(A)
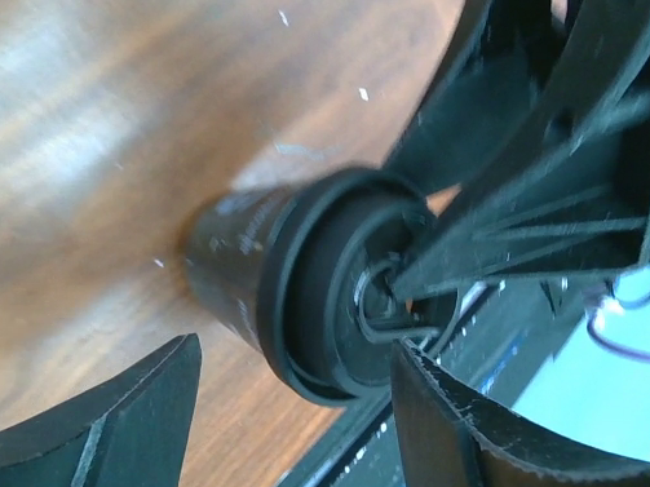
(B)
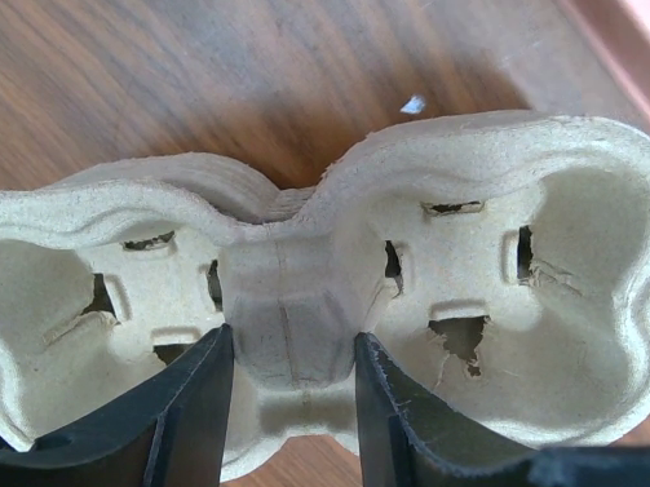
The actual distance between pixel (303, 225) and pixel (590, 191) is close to 7.7 centimetres.
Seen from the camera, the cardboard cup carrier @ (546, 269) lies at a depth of 16.3 centimetres.
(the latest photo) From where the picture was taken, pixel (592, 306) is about 14.4 centimetres away.
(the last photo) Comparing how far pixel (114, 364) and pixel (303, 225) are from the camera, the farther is pixel (114, 364).
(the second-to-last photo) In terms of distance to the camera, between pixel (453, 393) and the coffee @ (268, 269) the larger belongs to the coffee @ (268, 269).
